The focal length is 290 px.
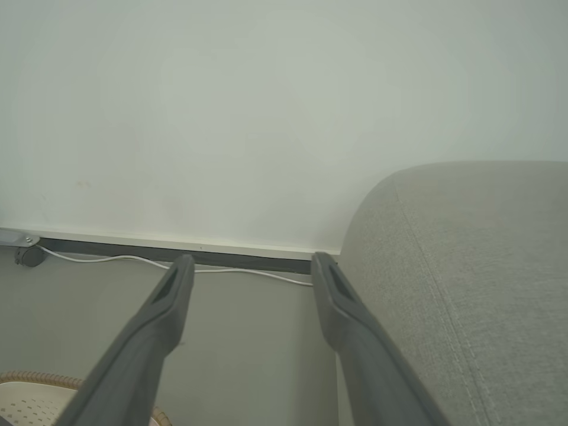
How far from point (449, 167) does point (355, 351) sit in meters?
0.361

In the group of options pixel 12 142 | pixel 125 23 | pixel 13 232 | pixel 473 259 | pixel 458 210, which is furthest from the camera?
pixel 13 232

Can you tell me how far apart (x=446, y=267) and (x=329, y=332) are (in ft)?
0.580

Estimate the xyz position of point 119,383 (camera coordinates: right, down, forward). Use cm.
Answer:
(-3.5, 3.6, 5.5)

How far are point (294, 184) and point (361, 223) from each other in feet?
0.748

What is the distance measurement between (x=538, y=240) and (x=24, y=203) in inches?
37.57

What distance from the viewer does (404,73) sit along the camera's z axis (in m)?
0.465

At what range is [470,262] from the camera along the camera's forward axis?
0.223 metres

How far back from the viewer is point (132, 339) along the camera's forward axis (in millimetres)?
67

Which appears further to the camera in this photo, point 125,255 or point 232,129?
point 125,255

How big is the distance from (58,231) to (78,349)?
0.364 meters

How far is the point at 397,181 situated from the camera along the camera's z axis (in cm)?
37.1

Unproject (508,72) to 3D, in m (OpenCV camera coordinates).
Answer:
(0.316, -0.198, 0.455)

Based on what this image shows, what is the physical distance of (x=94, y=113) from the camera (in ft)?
1.734

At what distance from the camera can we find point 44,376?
30.3 centimetres

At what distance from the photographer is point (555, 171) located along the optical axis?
0.330 m

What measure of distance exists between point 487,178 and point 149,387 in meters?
0.356

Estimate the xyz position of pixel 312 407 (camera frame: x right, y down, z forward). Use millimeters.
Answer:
(45, 307, 444)

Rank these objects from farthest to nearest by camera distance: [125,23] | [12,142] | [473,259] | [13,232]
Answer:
[13,232]
[12,142]
[125,23]
[473,259]

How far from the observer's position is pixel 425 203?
1.006 feet

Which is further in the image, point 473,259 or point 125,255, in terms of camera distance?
point 125,255

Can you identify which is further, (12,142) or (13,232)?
(13,232)

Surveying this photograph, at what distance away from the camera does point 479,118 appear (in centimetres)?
49.3
